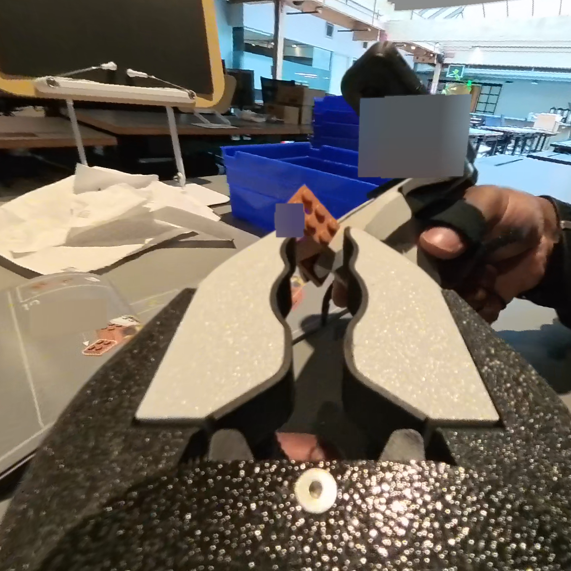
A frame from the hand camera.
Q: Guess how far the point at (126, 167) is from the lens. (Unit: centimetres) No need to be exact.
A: 192 cm
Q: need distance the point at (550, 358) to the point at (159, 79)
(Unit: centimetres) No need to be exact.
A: 64 cm
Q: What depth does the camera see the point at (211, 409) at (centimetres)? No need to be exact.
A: 7 cm
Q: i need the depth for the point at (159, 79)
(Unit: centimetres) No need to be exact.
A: 54 cm
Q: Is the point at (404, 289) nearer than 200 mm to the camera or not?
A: yep
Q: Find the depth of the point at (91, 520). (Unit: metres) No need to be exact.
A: 0.05 m
